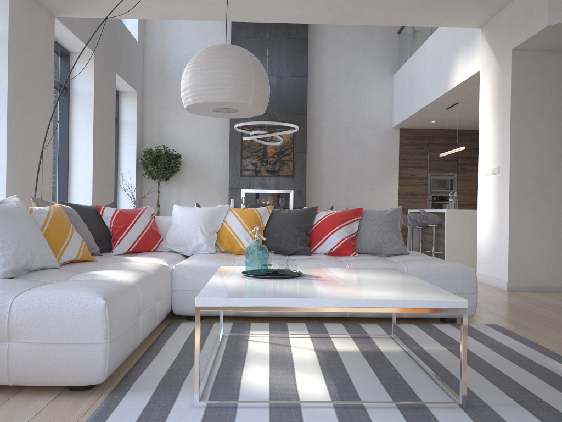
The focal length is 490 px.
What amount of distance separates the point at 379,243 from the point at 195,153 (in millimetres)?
6343

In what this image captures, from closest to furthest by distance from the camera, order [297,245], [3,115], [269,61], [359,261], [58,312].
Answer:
[58,312], [359,261], [297,245], [3,115], [269,61]

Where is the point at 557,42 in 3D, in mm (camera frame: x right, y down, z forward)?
(2735, -1665, 4818)

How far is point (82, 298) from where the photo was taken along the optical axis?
206cm

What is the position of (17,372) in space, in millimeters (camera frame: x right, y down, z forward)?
(-1096, 669, 2022)

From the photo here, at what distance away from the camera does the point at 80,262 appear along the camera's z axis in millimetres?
3120

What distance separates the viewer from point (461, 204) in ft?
32.4

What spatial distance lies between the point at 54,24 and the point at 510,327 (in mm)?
5635

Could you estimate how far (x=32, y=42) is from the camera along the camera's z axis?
16.8 ft

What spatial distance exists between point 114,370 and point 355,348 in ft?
4.36

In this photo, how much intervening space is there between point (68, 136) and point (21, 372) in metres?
5.55

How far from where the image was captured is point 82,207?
395 cm

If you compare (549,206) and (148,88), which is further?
(148,88)

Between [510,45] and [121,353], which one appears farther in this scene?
[510,45]

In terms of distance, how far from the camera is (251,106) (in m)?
3.15

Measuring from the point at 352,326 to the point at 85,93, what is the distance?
17.9 feet

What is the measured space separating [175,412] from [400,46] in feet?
30.3

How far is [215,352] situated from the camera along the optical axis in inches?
102

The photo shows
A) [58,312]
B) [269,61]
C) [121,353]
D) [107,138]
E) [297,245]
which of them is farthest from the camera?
[269,61]

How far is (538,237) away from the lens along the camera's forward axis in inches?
199

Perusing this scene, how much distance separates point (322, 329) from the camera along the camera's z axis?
3.22m

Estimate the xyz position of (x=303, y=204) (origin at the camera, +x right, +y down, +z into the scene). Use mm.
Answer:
(432, -123, 9466)

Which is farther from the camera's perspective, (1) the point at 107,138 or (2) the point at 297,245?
(1) the point at 107,138
